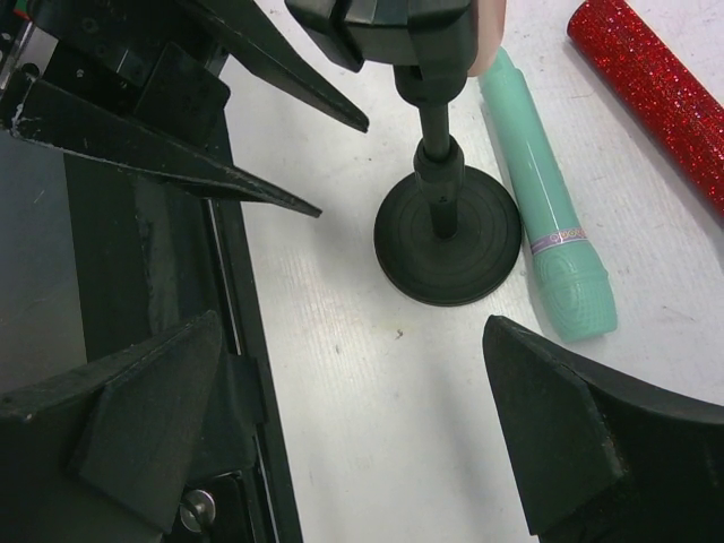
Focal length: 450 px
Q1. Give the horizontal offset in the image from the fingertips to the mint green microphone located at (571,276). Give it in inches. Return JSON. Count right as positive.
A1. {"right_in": 5.5}

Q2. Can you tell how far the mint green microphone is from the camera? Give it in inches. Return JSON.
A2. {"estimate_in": 11.2}

